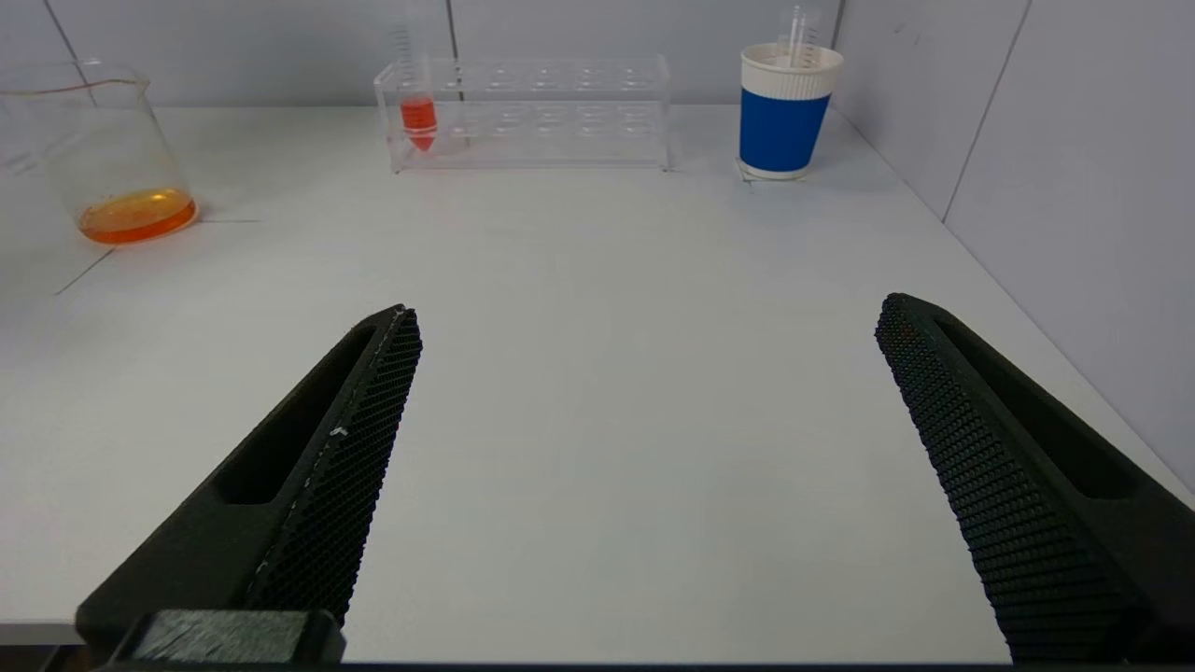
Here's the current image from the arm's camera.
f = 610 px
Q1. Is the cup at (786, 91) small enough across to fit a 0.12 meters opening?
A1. Yes.

